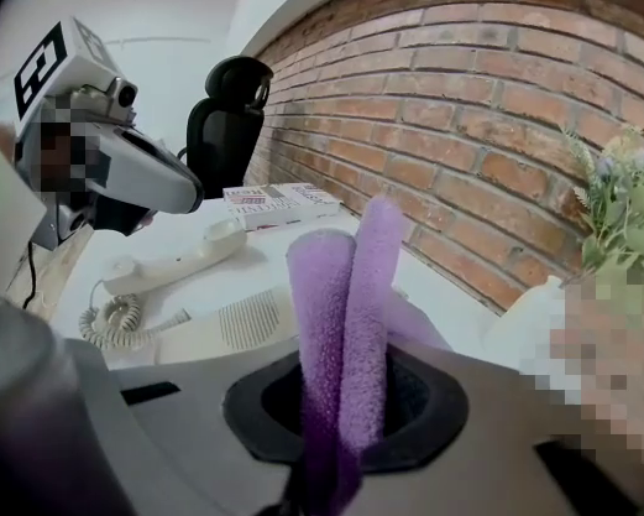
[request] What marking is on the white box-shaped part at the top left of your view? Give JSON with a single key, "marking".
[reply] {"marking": "a black and white square fiducial marker"}
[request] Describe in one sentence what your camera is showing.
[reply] A purple, soft-looking gripper reaches over a white table with an old-style corded telephone and a book on it, next to a brick wall, with a black office chair and another hand-held device in the background and a leafy plant on the right.
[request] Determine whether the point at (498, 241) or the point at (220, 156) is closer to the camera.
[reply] The point at (498, 241).
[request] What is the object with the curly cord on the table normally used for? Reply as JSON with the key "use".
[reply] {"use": "talking to people by phone"}
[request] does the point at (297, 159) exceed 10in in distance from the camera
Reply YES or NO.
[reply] YES.
